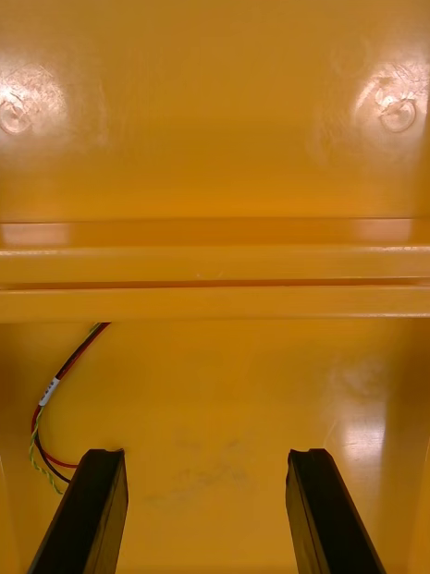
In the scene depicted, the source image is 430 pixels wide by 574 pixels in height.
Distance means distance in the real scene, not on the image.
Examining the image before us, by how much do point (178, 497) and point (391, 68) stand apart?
1.000 feet

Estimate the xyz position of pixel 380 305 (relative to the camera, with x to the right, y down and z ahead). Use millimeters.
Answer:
(72, 8, 160)

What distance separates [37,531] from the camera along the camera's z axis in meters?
0.27

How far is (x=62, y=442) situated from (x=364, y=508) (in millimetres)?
226

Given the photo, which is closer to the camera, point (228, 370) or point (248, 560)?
point (228, 370)

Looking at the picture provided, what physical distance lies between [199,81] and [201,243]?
3.84 inches

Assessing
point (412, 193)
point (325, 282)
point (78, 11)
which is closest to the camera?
point (325, 282)

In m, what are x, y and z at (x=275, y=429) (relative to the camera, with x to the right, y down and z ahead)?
(0.041, 0.098, 0.251)

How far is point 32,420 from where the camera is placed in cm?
24.2

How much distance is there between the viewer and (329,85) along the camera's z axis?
0.20 metres

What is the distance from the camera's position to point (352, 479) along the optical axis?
0.872ft

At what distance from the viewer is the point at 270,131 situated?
20.1 cm

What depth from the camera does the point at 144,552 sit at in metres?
0.28

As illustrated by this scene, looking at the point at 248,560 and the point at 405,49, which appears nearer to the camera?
the point at 405,49

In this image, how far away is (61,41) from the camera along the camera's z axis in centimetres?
18.5

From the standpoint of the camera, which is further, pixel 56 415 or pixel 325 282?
pixel 56 415

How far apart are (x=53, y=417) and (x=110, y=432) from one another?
1.56 inches

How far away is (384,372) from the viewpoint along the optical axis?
0.24 m

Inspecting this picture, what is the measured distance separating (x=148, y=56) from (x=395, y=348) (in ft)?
0.75

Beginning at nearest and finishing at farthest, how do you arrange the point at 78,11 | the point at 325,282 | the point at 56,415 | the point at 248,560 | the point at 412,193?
the point at 325,282 → the point at 78,11 → the point at 412,193 → the point at 56,415 → the point at 248,560

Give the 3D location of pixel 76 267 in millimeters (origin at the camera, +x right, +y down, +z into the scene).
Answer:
(-58, -8, 152)

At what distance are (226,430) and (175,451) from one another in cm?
3.9

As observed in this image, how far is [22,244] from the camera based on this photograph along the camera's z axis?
0.16 meters
